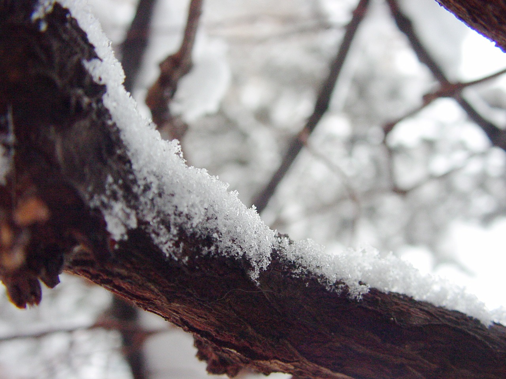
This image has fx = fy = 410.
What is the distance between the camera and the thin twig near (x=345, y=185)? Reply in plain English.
The depth of the thin twig near (x=345, y=185) is 178 millimeters.
